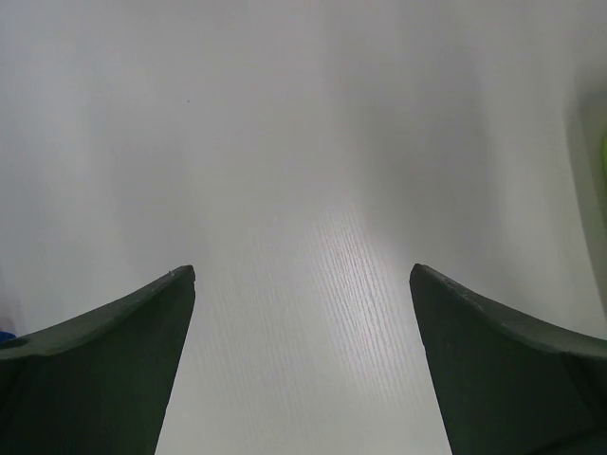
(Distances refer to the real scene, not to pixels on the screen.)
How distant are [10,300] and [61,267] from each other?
46 millimetres

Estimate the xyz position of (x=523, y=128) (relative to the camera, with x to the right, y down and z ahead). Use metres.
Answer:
(0.239, -0.107, 0.403)

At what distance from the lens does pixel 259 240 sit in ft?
1.085

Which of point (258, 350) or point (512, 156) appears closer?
point (258, 350)

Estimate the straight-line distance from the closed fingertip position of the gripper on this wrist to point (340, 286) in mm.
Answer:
204

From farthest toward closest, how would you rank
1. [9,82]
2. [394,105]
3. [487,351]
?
[394,105] → [9,82] → [487,351]

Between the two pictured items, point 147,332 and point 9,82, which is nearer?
point 147,332

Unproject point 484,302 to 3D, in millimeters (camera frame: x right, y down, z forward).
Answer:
(49, 22, 102)

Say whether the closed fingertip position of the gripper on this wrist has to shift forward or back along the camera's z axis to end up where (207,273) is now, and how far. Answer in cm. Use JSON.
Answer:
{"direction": "forward", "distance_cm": 17.0}

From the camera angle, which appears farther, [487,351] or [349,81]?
[349,81]

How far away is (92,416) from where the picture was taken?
7.8 centimetres

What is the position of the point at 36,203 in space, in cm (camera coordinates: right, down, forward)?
(-21.6, -1.7, 29.1)

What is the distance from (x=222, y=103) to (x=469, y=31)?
276mm

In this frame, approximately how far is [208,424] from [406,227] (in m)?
0.255

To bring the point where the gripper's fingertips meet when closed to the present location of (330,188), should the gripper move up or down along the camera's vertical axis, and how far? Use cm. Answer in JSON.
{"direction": "up", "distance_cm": 5.3}

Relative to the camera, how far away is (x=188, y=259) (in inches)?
12.45

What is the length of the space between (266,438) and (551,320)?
32.8 centimetres

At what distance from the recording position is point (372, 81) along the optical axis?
36.2 centimetres

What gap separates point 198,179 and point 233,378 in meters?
0.177

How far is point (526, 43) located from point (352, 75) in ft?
0.714

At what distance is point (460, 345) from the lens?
10.3 centimetres

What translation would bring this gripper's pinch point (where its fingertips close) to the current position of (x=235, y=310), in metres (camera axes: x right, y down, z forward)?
(-0.061, 0.057, 0.174)

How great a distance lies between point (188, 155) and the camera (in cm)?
31.9

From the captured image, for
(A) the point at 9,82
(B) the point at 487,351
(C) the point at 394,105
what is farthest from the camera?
(C) the point at 394,105

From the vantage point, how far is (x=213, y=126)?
32.5 centimetres

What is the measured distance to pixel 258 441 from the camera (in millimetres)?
323

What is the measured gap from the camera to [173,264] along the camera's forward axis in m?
0.313
